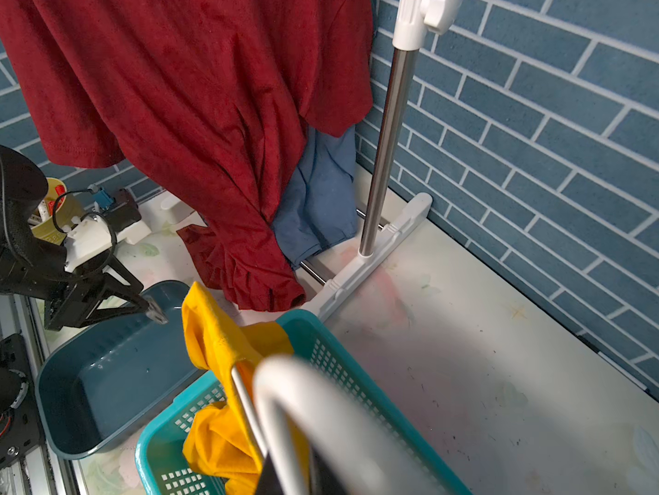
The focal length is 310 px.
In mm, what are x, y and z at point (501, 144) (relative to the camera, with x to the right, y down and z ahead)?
(247, -140, 499)

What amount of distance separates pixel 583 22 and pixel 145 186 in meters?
0.765

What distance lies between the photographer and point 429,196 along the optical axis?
0.637 meters

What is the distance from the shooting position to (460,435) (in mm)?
454

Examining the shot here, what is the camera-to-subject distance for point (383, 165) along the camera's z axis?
1.289ft

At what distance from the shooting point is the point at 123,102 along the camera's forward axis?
0.375 meters

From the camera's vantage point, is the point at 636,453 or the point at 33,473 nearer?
the point at 33,473

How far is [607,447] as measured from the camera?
462mm

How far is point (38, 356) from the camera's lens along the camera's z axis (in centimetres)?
45.9

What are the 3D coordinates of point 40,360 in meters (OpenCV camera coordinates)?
(-0.483, 0.176, 0.459)

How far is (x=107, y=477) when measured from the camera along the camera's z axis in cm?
38.5

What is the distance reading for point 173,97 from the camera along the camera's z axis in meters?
0.394

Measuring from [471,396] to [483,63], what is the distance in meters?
0.439

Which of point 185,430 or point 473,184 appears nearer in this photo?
point 185,430

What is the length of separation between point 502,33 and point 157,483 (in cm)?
64.1

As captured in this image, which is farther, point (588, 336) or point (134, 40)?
point (588, 336)

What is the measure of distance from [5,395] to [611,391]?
0.890m

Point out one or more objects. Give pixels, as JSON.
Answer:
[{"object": "white hanger", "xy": [279, 385]}]
